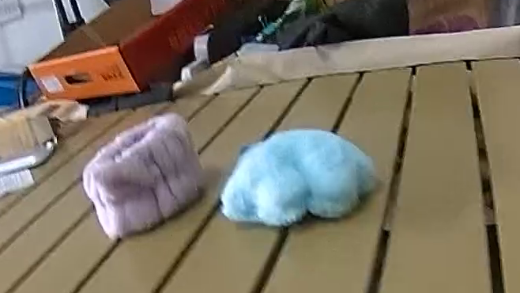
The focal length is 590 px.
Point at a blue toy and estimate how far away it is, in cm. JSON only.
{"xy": [291, 174], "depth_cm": 34.4}
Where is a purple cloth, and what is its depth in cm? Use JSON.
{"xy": [146, 174], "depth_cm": 38.3}
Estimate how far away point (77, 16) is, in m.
1.062
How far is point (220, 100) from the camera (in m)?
0.673
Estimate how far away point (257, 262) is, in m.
0.326
